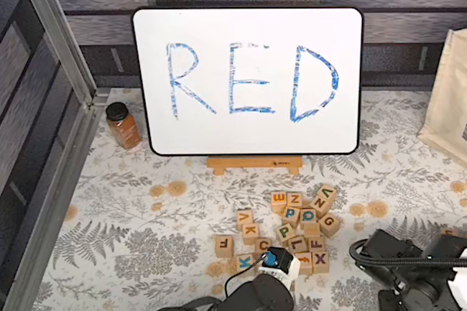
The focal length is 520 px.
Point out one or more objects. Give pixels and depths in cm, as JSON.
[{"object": "white dry-erase board", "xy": [219, 80], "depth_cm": 98.4}, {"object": "wooden board stand", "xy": [294, 164], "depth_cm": 105.8}]
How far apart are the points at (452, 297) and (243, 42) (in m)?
0.579
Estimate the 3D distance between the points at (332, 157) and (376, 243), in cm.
42.8
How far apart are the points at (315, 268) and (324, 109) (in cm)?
29.9
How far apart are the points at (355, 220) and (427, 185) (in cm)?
17.3
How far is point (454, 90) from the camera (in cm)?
100.3
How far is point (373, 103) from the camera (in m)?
1.216
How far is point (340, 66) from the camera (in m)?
0.972
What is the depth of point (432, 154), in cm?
112.1
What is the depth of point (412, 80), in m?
1.265
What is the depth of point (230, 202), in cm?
104.0
